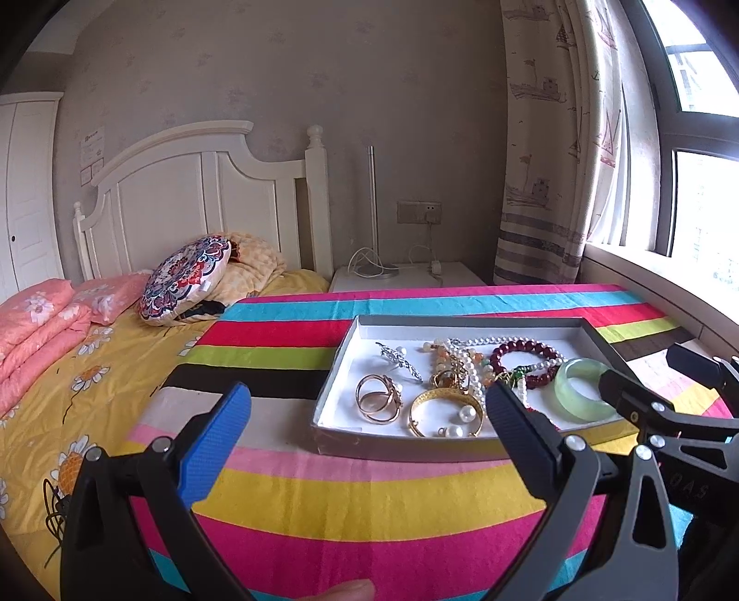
Input: What's the depth of the spot at pixel (558, 368) in this frame? [inches]
Output: 9.3 inches
Input: Which sits further from the lens, the spot at pixel (412, 525) or the spot at pixel (445, 82)?
Output: the spot at pixel (445, 82)
Input: If you stretched a string from the spot at pixel (558, 368) straight to the spot at pixel (438, 324), how long would it be? [inches]
Output: 5.7 inches
Input: What is the direct line distance between the spot at pixel (378, 253) and the spot at pixel (445, 82)? [inches]
Output: 30.3 inches
Input: the spot at pixel (438, 324) vs the spot at pixel (378, 253), which is further away
Output: the spot at pixel (378, 253)
Input: Say whether the spot at pixel (291, 183) sits closer to the lens than the spot at pixel (210, 260) does. True or false?
Output: false
